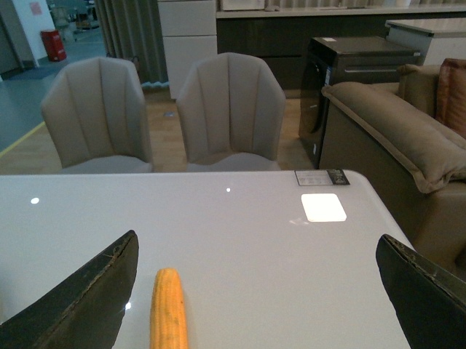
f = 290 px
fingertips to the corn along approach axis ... 0.169 metres.
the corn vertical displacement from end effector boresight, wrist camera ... Down 0.285 metres.
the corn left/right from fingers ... Left 0.096 metres.
